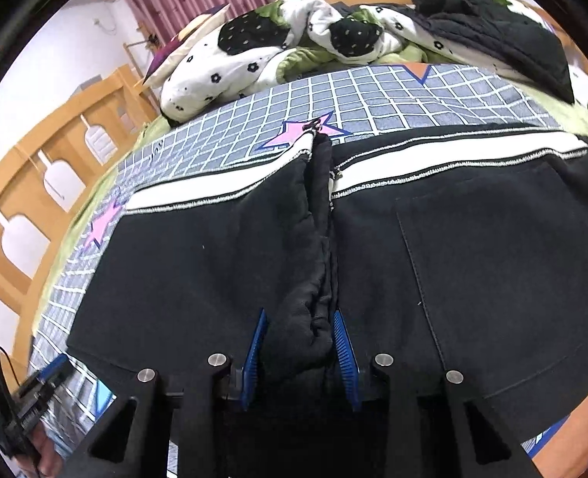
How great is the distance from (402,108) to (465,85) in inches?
6.87

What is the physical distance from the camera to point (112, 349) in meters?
0.152

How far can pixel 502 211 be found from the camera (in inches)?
4.78

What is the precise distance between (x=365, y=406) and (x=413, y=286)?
0.282ft

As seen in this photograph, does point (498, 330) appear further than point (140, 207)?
No

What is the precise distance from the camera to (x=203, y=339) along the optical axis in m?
0.138

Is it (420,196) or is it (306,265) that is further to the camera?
(420,196)

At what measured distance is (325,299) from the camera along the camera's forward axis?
125mm

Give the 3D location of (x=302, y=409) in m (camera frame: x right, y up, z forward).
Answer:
(0.004, -0.078, 0.090)

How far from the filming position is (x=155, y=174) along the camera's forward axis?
17.13 inches

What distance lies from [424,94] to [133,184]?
24.78 inches

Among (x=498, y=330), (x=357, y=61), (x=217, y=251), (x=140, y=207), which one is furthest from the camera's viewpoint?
(x=357, y=61)

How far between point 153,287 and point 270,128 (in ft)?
0.961

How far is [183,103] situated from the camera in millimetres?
542

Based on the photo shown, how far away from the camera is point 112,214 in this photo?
0.418 m

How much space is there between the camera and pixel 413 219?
0.152 metres

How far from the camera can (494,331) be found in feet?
0.290

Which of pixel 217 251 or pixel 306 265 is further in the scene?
pixel 217 251

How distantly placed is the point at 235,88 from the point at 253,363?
0.629 meters

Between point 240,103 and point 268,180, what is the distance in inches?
16.05

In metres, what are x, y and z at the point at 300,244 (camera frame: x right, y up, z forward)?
(0.004, -0.003, 0.147)

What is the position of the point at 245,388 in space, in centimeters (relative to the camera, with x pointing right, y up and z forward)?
(-1.6, -4.7, 6.5)

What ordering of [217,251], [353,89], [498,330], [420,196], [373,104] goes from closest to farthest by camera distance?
1. [498,330]
2. [420,196]
3. [217,251]
4. [373,104]
5. [353,89]
